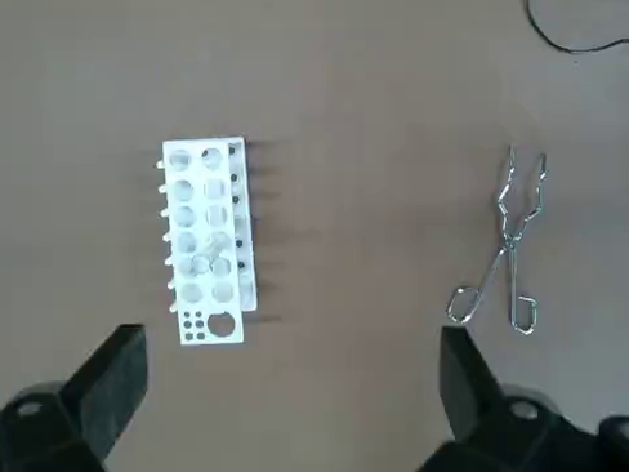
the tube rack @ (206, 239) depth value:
53.3 cm.
